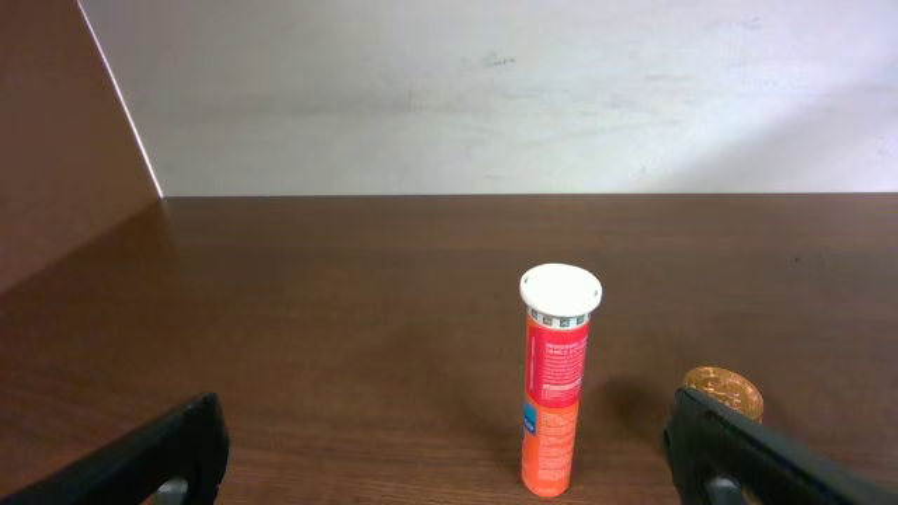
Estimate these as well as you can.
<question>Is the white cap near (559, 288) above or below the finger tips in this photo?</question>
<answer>above</answer>
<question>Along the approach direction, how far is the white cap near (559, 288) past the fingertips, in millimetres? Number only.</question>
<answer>92</answer>
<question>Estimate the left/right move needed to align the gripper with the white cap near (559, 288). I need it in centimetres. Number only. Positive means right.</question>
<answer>+4.5</answer>
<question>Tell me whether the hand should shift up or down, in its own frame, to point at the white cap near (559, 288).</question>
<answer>down</answer>
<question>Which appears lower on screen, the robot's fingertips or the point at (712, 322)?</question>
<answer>the robot's fingertips</answer>
